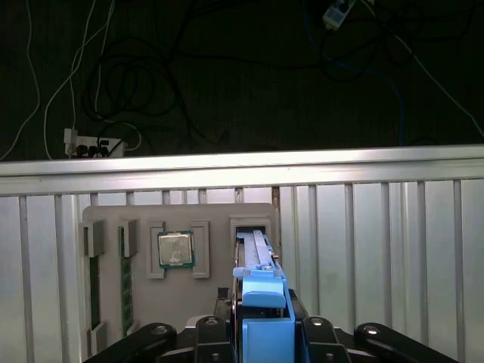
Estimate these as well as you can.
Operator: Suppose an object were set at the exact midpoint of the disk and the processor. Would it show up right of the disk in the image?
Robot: no
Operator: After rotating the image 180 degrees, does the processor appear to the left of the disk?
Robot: no
